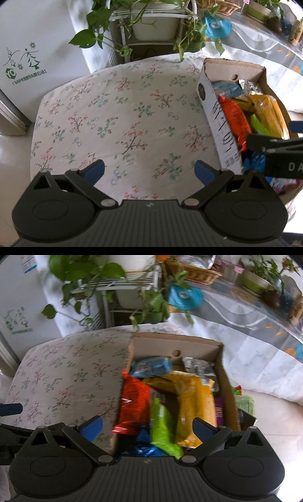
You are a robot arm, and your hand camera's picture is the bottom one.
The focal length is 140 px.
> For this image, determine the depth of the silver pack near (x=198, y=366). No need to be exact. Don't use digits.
twenty-seven centimetres
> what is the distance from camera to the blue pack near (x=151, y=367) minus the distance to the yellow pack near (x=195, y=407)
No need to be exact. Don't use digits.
six centimetres
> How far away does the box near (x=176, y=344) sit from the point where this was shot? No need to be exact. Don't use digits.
twenty-six centimetres
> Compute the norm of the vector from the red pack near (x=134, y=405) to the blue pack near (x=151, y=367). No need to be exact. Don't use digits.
nine centimetres
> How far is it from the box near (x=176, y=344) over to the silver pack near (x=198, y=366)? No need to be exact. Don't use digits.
six centimetres
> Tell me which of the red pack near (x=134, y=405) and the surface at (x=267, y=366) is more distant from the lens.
the surface at (x=267, y=366)
